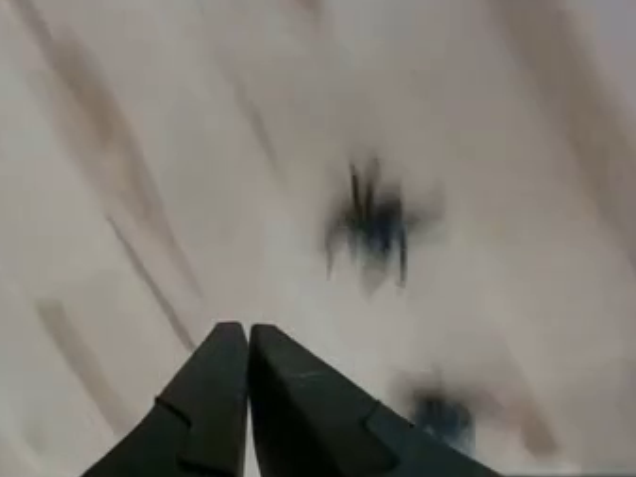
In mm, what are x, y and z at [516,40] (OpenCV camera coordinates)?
(46, -47, 157)

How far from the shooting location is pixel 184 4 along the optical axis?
16.1 centimetres

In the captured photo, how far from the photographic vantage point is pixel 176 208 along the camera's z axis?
0.179 meters

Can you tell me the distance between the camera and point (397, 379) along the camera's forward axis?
0.188 meters

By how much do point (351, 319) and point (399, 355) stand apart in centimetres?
1.7

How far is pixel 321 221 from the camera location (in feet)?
0.576

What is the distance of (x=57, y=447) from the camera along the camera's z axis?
213mm

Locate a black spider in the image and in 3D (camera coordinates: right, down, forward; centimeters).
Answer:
(372, 219), at (1.4, -0.5, 17.4)

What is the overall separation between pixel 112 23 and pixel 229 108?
0.040 metres

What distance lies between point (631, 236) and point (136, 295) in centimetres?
13.6

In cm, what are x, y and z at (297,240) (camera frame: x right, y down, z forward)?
(-0.7, 0.1, 17.8)

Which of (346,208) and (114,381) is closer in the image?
(346,208)

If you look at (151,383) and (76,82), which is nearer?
(76,82)

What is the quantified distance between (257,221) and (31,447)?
5.05 inches

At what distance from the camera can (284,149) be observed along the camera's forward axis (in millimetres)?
170

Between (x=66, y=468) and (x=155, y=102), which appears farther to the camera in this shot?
(x=66, y=468)

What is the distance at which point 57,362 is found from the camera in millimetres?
201

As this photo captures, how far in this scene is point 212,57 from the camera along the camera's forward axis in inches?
6.48
